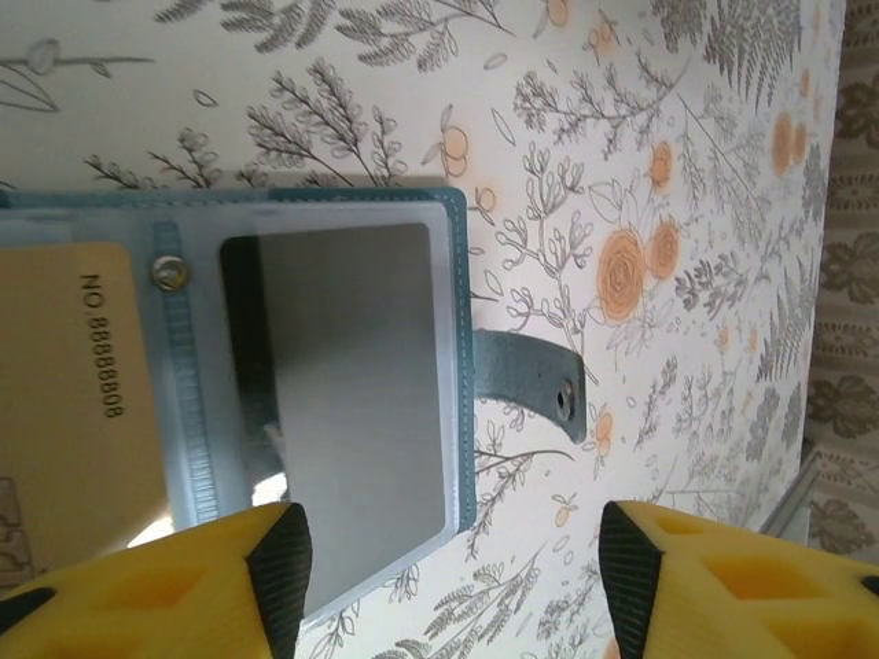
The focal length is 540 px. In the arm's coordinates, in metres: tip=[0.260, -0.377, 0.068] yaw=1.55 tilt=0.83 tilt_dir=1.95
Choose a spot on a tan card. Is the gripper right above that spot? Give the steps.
Tan card: pixel (80, 452)
Going straight down, the gripper lands at: (327, 463)
Offset right in the image: about -0.046 m
Offset up in the image: about 0.016 m
Image right, in the arm's axes = (cos(yaw), sin(yaw)) = (cos(1.55), sin(1.55)) = (0.021, 1.000)
Image up, in the arm's axes = (-sin(yaw), cos(yaw)) = (-1.000, 0.021)
Move = offset right * image right + offset up * image up = -0.046 * (0.021, 1.000) + 0.016 * (-1.000, 0.021) = (-0.017, -0.046) m
Target = tip + move = (0.260, -0.377) + (-0.017, -0.046) = (0.243, -0.423) m
Distance to move = sqrt((-0.017)^2 + (-0.046)^2) = 0.049 m
Lined up (within 0.02 m)? 0.049 >= 0.02, so no
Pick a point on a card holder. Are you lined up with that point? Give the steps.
Card holder: pixel (291, 326)
Going straight down, the gripper lands at: (327, 463)
Offset right in the image: about -0.007 m
Offset up in the image: about 0.033 m
Image right, in the arm's axes = (cos(yaw), sin(yaw)) = (cos(1.55), sin(1.55)) = (0.021, 1.000)
Image up, in the arm's axes = (-sin(yaw), cos(yaw)) = (-1.000, 0.021)
Move = offset right * image right + offset up * image up = -0.007 * (0.021, 1.000) + 0.033 * (-1.000, 0.021) = (-0.033, -0.006) m
Target = tip + move = (0.260, -0.377) + (-0.033, -0.006) = (0.227, -0.383) m
Distance to move = sqrt((-0.033)^2 + (-0.006)^2) = 0.034 m
Lined up (within 0.02 m)? 0.034 >= 0.02, so no
